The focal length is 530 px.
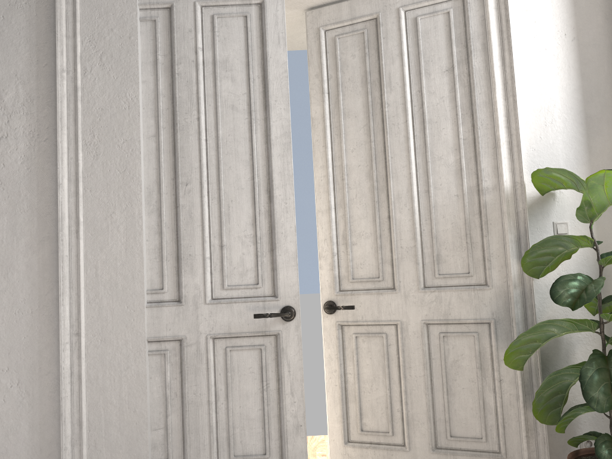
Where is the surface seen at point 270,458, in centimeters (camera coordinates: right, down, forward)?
(-18, 113, 267)

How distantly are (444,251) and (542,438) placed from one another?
1.04 meters

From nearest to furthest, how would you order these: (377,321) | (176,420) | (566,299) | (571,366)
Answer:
(566,299)
(571,366)
(176,420)
(377,321)

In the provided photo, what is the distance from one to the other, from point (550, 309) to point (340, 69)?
179 centimetres

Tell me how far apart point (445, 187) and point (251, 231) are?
1.08 m

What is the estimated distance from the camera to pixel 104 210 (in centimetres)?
274

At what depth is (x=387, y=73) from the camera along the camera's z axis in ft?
9.97

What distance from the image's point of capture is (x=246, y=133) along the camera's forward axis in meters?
2.82

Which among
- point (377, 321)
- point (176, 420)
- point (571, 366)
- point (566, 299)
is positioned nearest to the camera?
point (566, 299)

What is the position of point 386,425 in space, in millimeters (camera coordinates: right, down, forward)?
(446, 1064, 2942)

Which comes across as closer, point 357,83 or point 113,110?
point 113,110

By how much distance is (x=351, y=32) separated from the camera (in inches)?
124

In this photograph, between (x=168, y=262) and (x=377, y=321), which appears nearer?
(x=168, y=262)

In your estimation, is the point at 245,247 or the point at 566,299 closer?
the point at 566,299

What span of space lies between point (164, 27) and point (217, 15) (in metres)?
0.29

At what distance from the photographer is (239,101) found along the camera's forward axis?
111 inches

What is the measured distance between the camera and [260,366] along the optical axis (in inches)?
107

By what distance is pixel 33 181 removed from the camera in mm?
2747

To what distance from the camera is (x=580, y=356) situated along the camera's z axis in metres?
2.68

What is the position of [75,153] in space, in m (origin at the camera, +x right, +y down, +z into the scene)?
(-1.20, -0.42, 2.75)

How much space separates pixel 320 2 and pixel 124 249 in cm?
187

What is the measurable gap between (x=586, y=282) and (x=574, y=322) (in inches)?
8.1

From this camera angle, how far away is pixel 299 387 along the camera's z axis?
2.68 m
